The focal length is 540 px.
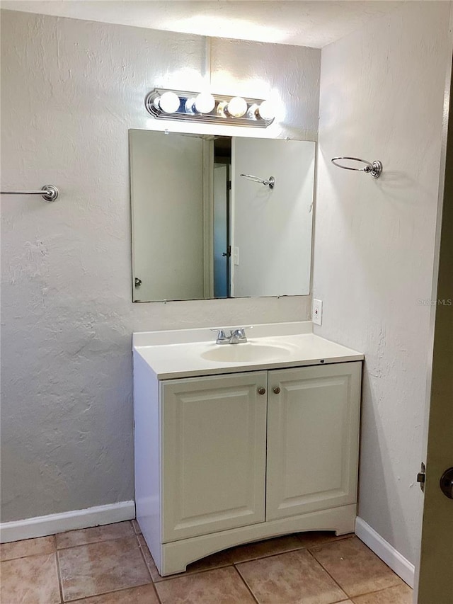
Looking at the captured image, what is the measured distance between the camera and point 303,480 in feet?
7.52

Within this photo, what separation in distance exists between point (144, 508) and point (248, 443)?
0.57 meters

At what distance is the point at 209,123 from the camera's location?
2.44 metres

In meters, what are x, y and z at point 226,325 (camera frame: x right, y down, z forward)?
(0.00, 0.11, 2.62)

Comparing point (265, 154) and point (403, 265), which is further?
point (265, 154)

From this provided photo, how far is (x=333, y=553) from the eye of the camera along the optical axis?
90.0 inches

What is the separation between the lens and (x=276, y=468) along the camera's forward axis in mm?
2238

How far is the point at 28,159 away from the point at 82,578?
167 cm

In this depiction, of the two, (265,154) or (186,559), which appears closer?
(186,559)

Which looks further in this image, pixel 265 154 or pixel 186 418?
pixel 265 154

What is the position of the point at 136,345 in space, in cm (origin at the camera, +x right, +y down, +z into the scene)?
(-40, 20, 244)

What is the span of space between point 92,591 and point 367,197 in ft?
6.13

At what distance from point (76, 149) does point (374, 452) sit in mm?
1778

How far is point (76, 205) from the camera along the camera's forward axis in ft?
7.55

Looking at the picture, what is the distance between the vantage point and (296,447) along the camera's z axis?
2.26 meters

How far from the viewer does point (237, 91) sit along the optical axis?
247 cm

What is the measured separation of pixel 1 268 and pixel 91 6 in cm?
107

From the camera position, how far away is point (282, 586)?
2078 millimetres

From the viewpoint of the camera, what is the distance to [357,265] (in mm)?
2338

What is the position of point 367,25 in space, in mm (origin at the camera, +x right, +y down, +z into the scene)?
(566, -1112, 2195)

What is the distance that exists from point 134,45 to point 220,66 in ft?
1.28
